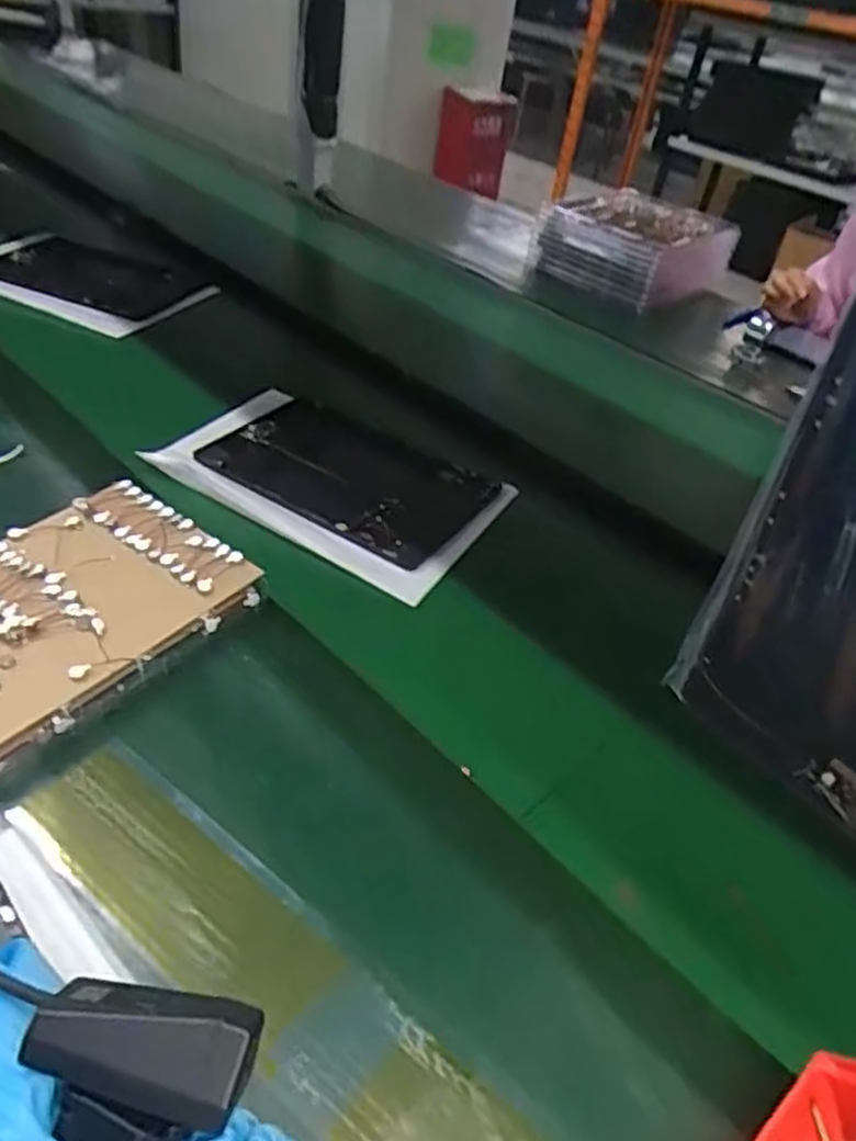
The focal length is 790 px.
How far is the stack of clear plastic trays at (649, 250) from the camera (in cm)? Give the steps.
Edges: (541, 216), (724, 277)
Physical span ≈ 28.3 cm
Apparent span = √((724 − 541)² + (277 − 216)²) = 193 px
Depth = focal length × physical span / apparent span = 790 × 28.3 / 193 = 115.8 cm
